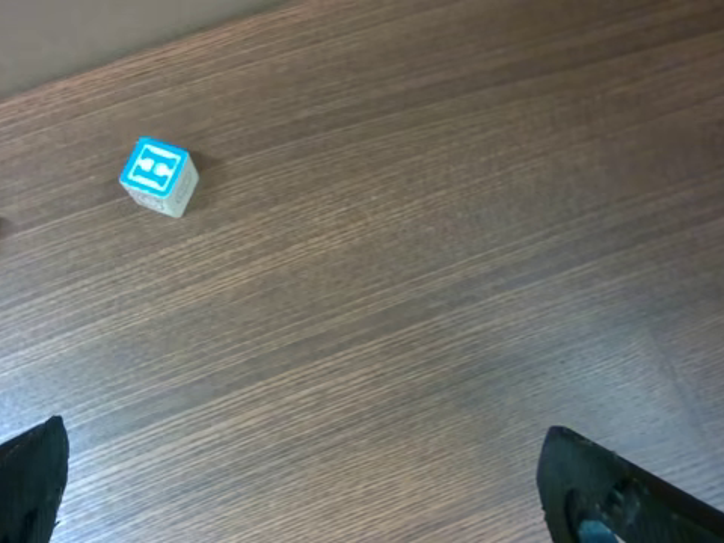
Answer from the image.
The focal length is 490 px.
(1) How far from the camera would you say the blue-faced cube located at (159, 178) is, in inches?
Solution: 10.7 inches.
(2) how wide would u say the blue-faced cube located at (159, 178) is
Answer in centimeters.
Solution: 4.0 centimeters.
